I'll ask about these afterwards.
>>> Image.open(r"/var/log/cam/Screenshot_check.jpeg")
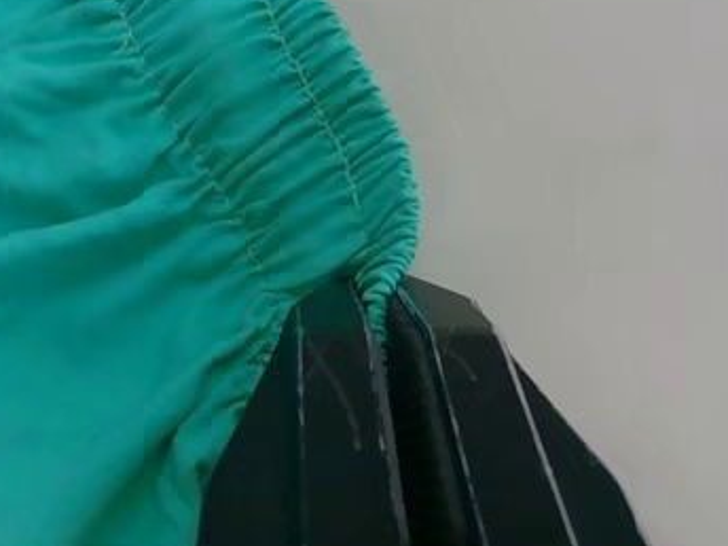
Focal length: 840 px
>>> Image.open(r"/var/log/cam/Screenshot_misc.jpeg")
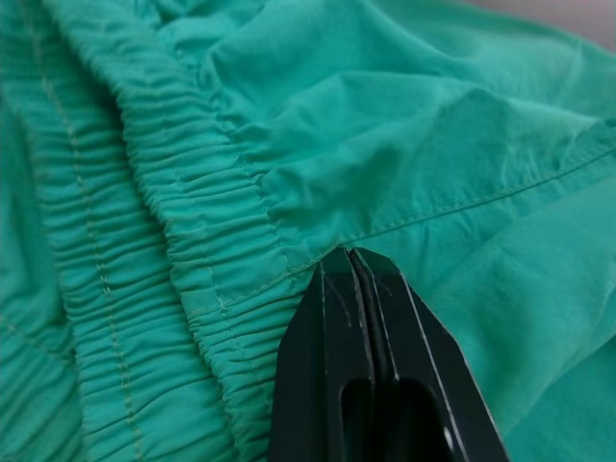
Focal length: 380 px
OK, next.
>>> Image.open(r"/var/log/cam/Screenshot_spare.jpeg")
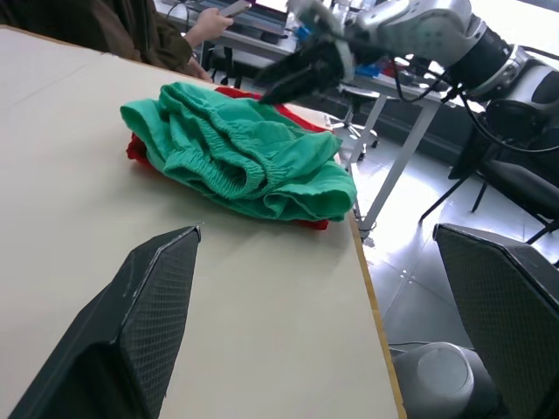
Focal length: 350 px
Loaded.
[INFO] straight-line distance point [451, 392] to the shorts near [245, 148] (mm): 338
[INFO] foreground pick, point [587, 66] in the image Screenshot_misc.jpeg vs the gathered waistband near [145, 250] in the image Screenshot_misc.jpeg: gathered waistband near [145, 250] in the image Screenshot_misc.jpeg
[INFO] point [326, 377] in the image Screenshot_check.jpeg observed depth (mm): 70
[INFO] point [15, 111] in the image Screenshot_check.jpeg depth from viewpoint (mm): 101
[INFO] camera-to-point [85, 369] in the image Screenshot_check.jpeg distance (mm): 97
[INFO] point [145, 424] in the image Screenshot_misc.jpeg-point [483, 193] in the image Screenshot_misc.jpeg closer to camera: point [145, 424] in the image Screenshot_misc.jpeg
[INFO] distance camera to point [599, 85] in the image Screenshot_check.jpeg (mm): 108
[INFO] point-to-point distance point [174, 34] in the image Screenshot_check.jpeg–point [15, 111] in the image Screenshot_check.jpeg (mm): 22
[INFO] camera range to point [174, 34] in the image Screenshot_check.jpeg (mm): 101
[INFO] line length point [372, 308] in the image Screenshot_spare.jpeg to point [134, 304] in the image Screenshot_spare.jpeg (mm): 234
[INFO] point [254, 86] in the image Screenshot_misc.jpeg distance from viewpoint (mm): 108
